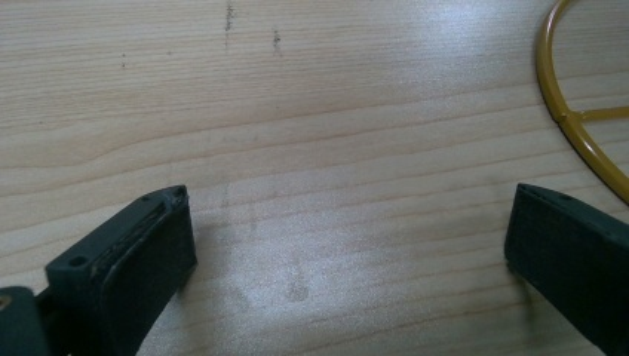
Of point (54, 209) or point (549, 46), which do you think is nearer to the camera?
point (54, 209)

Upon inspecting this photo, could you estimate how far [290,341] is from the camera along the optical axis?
0.09 m

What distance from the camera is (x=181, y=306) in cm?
9.2

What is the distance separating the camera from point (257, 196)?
0.351 ft

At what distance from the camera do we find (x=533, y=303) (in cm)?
9.1

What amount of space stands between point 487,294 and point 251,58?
0.12 metres

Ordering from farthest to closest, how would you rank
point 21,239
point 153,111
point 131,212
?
point 153,111
point 21,239
point 131,212

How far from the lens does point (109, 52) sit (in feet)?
0.45

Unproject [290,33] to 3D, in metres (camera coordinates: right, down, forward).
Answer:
(-0.011, -0.064, 0.141)

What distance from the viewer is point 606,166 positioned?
107 millimetres

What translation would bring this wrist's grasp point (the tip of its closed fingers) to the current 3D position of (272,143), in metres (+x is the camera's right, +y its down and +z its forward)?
(-0.025, -0.020, 0.003)

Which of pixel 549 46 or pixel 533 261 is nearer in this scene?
pixel 533 261

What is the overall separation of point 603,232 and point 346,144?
74mm

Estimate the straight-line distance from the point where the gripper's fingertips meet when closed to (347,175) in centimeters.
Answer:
0.9

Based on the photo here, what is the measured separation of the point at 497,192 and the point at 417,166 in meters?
0.03

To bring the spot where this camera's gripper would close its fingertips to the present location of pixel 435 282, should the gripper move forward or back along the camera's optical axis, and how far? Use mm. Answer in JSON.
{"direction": "back", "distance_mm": 19}

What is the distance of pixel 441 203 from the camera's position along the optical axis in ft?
0.34

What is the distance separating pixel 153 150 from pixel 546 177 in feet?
0.45

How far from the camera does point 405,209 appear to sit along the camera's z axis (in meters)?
0.10

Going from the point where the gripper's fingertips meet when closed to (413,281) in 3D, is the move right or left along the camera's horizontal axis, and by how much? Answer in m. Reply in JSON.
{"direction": "right", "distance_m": 0.019}

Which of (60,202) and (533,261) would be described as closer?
(533,261)

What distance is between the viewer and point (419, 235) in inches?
3.96

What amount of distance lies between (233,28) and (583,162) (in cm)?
14.7

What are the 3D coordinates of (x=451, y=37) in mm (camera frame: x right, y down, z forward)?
(60, -61, 139)

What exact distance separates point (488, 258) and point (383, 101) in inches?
2.60

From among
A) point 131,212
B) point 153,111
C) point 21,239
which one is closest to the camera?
point 131,212

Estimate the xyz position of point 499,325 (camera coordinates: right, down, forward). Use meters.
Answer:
(0.051, 0.041, 0.089)
